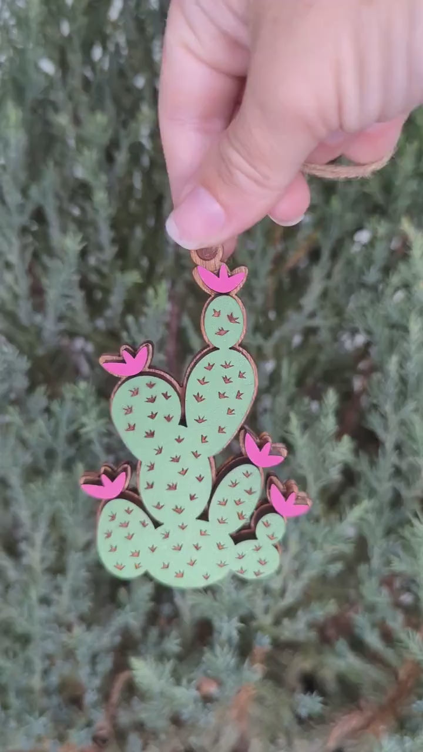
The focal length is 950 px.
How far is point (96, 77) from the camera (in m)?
0.32
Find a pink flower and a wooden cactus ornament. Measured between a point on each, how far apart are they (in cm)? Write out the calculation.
Pink flower: pixel (126, 362), depth ≈ 25.7 cm
Wooden cactus ornament: pixel (183, 455), depth ≈ 26.8 cm
Offset across the image ≈ 3.0 cm
Depth offset = 26.8 − 25.7 = 1.1 cm
Distance = √(offset across the image² + depth offset²) = √(3.0² + 1.1²) = 3.2 cm
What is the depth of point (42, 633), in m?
0.30
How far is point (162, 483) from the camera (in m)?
0.27
